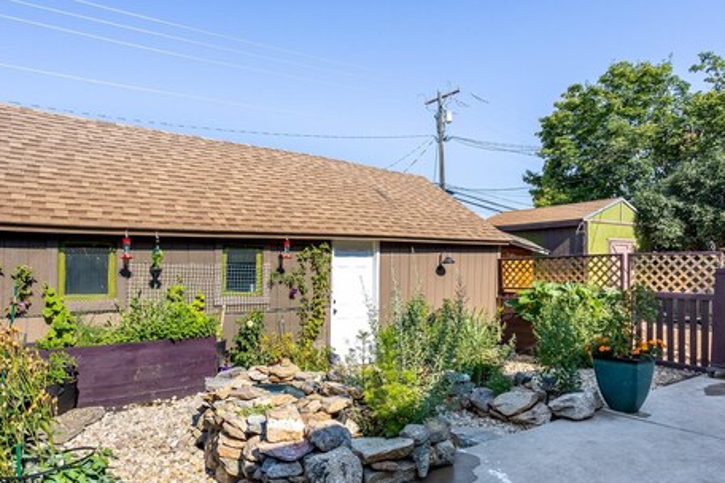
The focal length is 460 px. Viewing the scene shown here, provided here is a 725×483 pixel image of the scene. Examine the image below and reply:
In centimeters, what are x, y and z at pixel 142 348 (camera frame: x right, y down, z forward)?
(-258, 127, 537)

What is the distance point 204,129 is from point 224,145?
127 inches

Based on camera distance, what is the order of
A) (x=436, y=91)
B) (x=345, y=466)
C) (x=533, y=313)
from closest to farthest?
(x=345, y=466) < (x=533, y=313) < (x=436, y=91)

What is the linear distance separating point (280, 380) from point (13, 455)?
257cm

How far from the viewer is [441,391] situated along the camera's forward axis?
160 inches

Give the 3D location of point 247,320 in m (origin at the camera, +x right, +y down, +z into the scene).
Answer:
(-1.75, 1.21, 6.97)

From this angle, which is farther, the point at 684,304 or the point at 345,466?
the point at 684,304

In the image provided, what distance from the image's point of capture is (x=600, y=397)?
5.03m

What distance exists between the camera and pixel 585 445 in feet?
13.0

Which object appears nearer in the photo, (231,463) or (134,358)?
(231,463)

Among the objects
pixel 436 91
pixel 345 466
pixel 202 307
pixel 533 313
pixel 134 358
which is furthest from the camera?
pixel 436 91

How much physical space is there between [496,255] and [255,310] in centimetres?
595

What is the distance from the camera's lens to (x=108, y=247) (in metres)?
6.19

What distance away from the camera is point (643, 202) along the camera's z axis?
1752cm

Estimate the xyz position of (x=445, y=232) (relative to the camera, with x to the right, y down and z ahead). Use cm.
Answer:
(173, -16, 958)

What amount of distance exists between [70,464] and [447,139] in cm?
1714

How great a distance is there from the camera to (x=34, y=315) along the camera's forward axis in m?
5.63

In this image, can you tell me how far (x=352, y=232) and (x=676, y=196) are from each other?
15.0m

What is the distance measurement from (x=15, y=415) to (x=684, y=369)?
26.9 feet

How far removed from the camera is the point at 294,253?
7.64 m

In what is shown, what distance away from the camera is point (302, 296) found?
766cm

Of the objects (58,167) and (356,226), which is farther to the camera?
(356,226)

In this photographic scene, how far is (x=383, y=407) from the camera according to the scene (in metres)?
3.47
